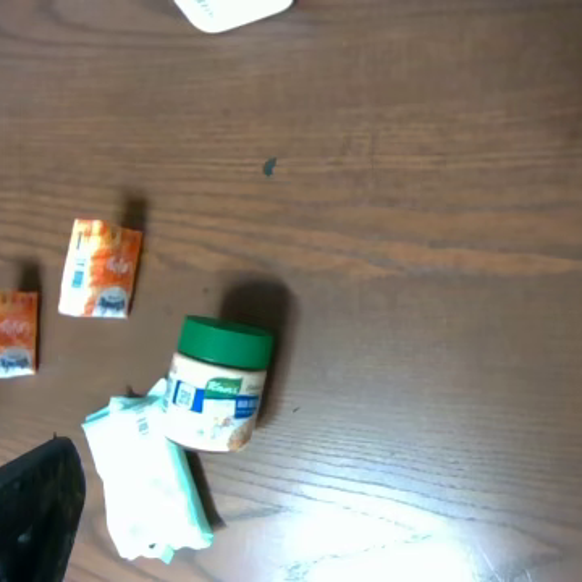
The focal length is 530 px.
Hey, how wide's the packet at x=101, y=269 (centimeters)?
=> Probably around 5.4 centimeters.
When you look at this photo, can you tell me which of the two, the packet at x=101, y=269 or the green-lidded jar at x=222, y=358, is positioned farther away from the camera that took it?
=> That would be the packet.
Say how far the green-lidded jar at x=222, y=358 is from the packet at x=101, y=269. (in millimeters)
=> Roughly 135 millimeters.
